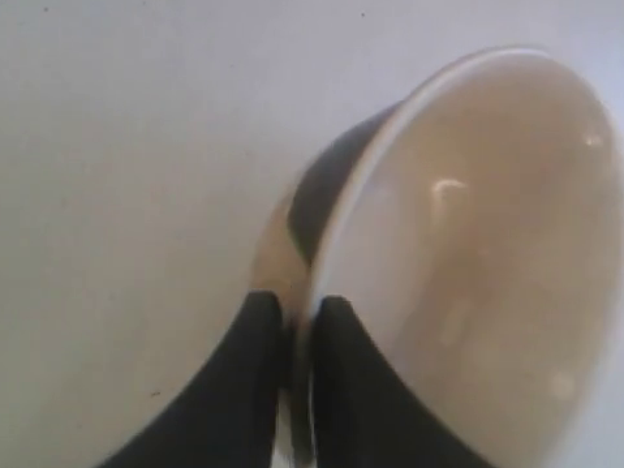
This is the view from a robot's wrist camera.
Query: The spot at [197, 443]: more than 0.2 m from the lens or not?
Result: no
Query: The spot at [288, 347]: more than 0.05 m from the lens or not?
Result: yes
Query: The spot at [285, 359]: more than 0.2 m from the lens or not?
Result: no
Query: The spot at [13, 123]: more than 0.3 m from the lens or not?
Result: no
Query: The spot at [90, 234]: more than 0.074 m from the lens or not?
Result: yes
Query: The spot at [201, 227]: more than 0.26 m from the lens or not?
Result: no
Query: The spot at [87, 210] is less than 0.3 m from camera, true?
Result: yes
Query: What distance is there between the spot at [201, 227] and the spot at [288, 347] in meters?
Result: In the real scene, the spot at [201, 227] and the spot at [288, 347] are separated by 0.087 m, point to point.
